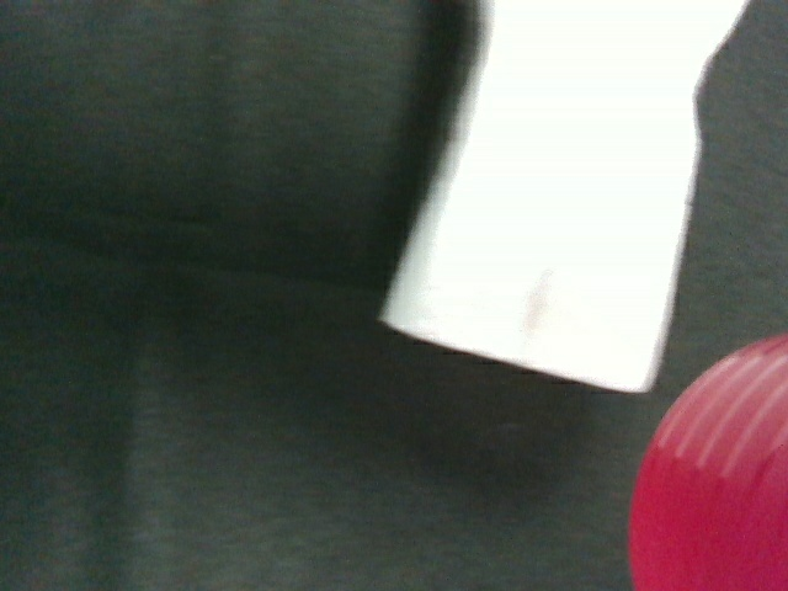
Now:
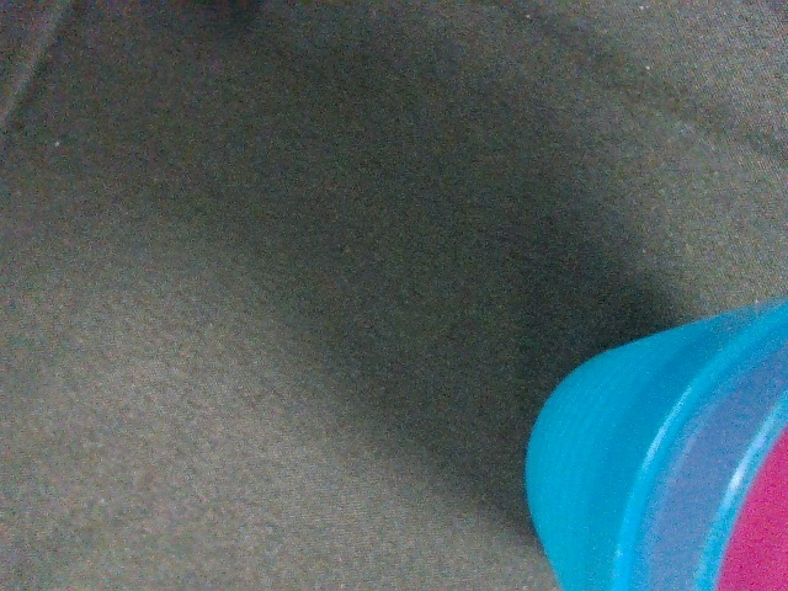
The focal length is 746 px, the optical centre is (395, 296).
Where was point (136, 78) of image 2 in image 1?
out of view
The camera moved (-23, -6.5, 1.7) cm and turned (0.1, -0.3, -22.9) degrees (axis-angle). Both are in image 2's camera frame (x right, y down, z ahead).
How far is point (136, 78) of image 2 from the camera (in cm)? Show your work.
In image 1: out of view, so can't triangulate
Estimated depth ≈ 17.1 cm
